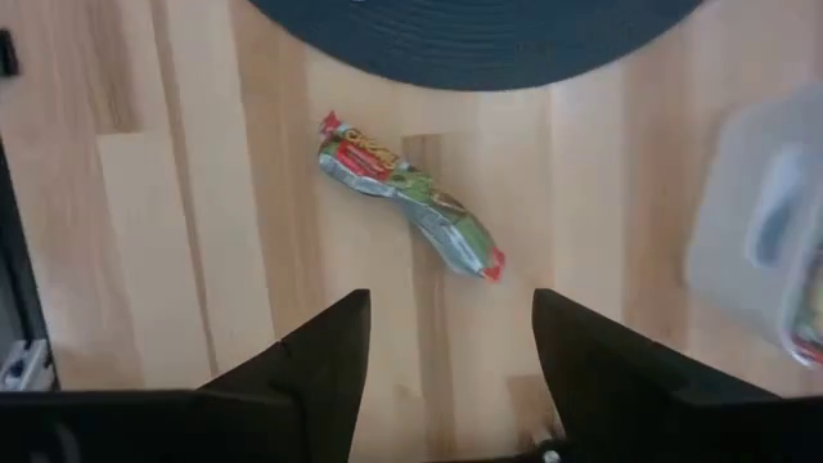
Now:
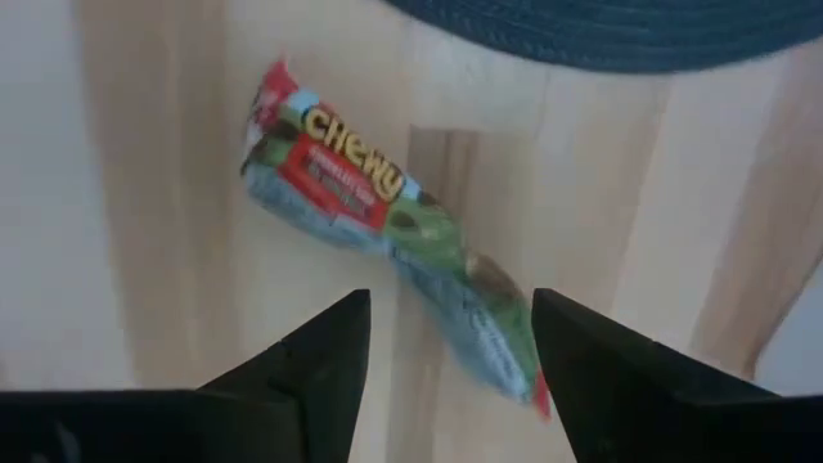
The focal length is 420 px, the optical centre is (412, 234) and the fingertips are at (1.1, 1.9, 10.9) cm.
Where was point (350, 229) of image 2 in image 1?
[370, 182]
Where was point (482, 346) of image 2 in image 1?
[454, 248]
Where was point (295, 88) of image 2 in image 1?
[339, 123]
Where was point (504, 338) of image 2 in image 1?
[466, 241]
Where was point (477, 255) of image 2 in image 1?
[440, 192]
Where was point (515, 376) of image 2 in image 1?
[473, 260]
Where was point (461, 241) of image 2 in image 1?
[428, 185]
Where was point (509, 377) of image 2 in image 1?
[471, 261]
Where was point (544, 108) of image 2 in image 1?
[477, 115]
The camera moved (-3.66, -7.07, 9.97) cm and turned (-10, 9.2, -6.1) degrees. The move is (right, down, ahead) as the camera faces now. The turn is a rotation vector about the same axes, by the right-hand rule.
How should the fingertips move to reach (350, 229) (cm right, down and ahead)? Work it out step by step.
In image 1: (370, 182)
Lens distortion: small
Corrected for the turn = (370, 182) rotated by (10, -9.2, 6.1) degrees = (307, 94)
Disparity in y = 94 - 229 = -135 px
Pixels from centre = 94 - 234 = -140 px
Depth = (focal length * move down - pixels from centre * move ahead) / disparity = (420 * (-7.07) - (-140) * 9.97) / (-135) = (-2969.4 - (-1395.8)) / (-135) = -1573.6 / (-135) = 11.7 cm
Right of the camera = (x - centre x) * depth / focal length = (350 - 412) * 11.7 / 420 = -1.7 cm
Down from the camera = (y - centre y) * depth / focal length = (229 - 234) * 11.7 / 420 = -0.1 cm
Offset = (right, down, depth) - fingertips = (-1.7, -0.1, 11.7) - (1.1, 1.9, 10.9) = (-2.8, -2.0, 0.8) cm
Is that point where the fingertips would close? maybe
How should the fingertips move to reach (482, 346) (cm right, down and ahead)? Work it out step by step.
In image 1: (454, 248)
Lens distortion: small
Corrected for the turn = (454, 248) rotated by (10, -9.2, 6.1) degrees = (389, 175)
Disparity in y = 175 - 346 = -171 px
Pixels from centre = 175 - 234 = -59 px
Depth = (focal length * move down - pixels from centre * move ahead) / disparity = (420 * (-7.07) - (-59) * 9.97) / (-171) = (-2969.4 - (-588.23)) / (-171) = -2381.17 / (-171) = 13.9 cm
Right of the camera = (x - centre x) * depth / focal length = (482 - 412) * 13.9 / 420 = 2.3 cm
Down from the camera = (y - centre y) * depth / focal length = (346 - 234) * 13.9 / 420 = 3.7 cm
Offset = (right, down, depth) - fingertips = (2.3, 3.7, 13.9) - (1.1, 1.9, 10.9) = (1.2, 1.8, 3.0) cm
Is that point where the fingertips would close? no
